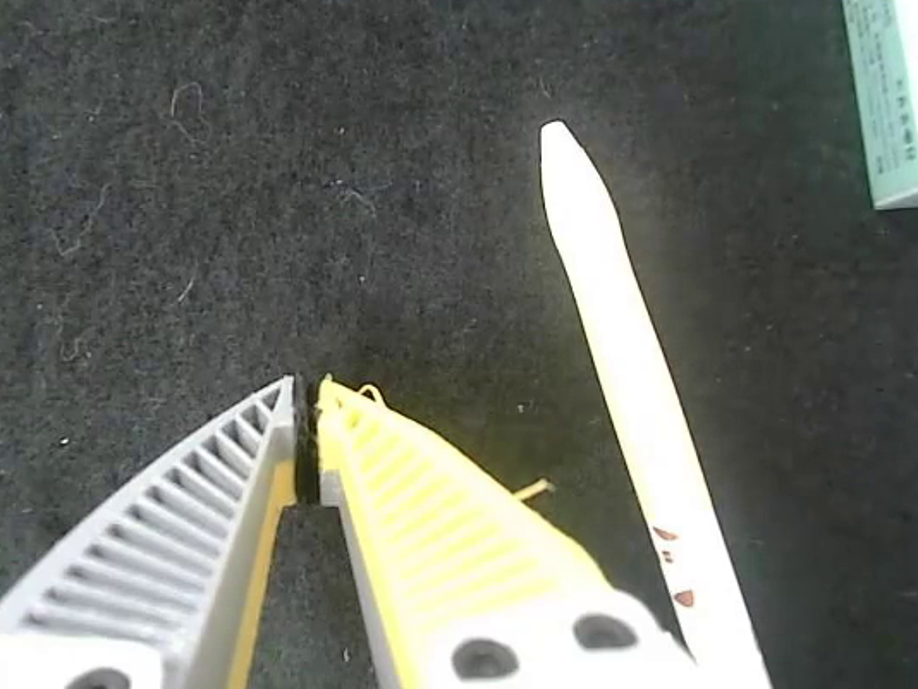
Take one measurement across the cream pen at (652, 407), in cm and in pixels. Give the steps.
True span ≈ 1.3 cm
Edge pixels: (613, 420), (678, 399)
Span in pixels = √((678 − 613)² + (420 − 399)²) = 68 px
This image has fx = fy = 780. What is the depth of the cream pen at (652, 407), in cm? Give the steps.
Distance = focal length × true span / span in pixels = 780 × 1.3 / 68 = 14.9 cm
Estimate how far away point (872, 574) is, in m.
0.158
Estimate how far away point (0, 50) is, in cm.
18.5
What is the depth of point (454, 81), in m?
0.177
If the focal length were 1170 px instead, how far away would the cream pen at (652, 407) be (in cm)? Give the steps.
Distance = focal length × true span / span in pixels = 1170 × 1.3 / 68 = 22.4 cm
